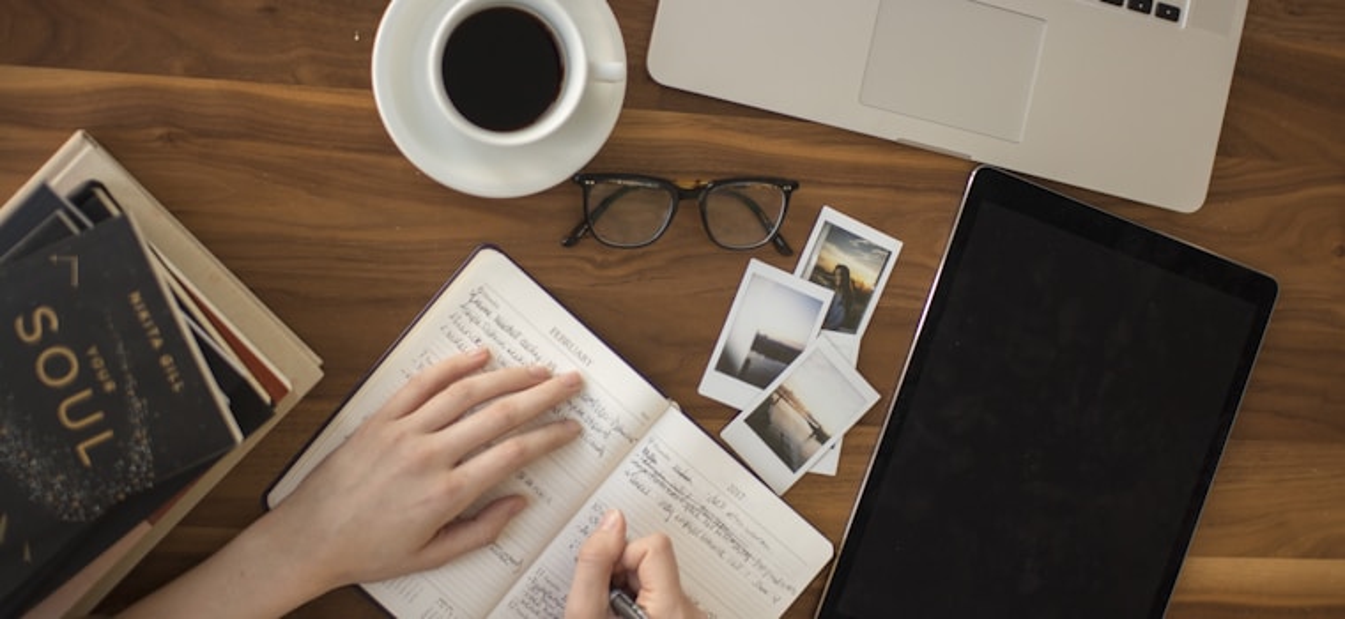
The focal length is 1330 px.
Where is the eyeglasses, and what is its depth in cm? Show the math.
Position in the image: (659, 204)
Opposite edges: (584, 207), (784, 211)
Size in pixels = sqrt((784 - 584)**2 + (211 - 207)**2) = 200 px
True size ~ 12.3 cm
Depth = focal length * true size / size in pixels = 1330 * 12.3 / 200 = 81.8 cm
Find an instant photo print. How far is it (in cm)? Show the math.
Position in the image: (800, 416)
Opposite edges: (749, 466), (850, 365)
Size in pixels = sqrt((850 - 749)**2 + (466 - 365)**2) = 143 px
True size ~ 8.9 cm
Depth = focal length * true size / size in pixels = 1330 * 8.9 / 143 = 82.8 cm
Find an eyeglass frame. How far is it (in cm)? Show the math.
Position in the image: (676, 202)
Opposite edges: (583, 206), (788, 209)
Size in pixels = sqrt((788 - 583)**2 + (209 - 206)**2) = 205 px
True size ~ 12.5 cm
Depth = focal length * true size / size in pixels = 1330 * 12.5 / 205 = 81.1 cm
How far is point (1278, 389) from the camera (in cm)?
90.5
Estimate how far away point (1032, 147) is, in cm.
84.1
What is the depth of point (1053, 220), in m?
0.83
